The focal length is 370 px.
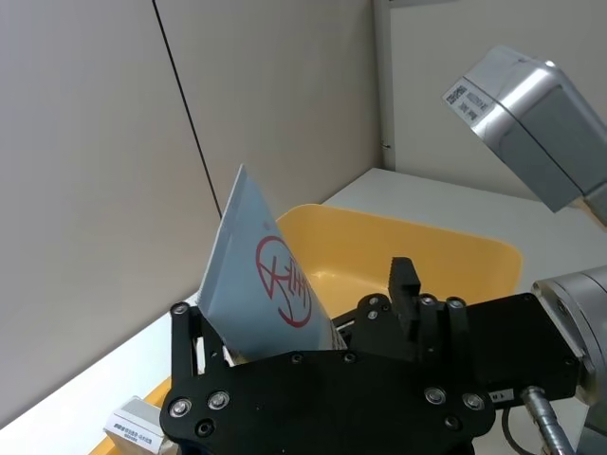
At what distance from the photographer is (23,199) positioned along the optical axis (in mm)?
394

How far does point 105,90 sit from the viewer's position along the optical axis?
0.425 m

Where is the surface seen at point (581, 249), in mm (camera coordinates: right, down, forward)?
(435, 33, 575)

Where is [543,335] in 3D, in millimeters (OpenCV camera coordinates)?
(108, 47, 165)

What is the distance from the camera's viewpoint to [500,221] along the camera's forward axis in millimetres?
674

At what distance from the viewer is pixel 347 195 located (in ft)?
2.769

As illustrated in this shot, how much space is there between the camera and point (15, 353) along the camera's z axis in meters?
0.423

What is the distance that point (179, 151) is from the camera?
529 mm

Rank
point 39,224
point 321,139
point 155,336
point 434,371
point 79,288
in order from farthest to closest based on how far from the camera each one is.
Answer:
point 321,139
point 155,336
point 79,288
point 39,224
point 434,371

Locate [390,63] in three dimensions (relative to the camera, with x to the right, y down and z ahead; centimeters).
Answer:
(18.5, -34.9, 78.1)

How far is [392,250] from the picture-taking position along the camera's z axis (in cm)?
49.1

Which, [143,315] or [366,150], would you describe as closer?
[143,315]

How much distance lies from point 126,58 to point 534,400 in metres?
0.491

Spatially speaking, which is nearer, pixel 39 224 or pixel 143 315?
pixel 39 224

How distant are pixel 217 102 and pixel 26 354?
15.98 inches

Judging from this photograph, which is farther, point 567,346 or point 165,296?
point 165,296

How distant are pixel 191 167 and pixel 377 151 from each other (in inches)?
21.11

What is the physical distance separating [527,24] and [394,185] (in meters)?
0.380

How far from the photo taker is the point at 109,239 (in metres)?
0.482

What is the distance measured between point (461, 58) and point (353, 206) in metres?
0.345

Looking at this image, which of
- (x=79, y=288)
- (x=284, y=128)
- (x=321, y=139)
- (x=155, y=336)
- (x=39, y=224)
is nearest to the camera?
(x=39, y=224)

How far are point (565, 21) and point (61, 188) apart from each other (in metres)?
0.733

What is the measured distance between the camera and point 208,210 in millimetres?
602
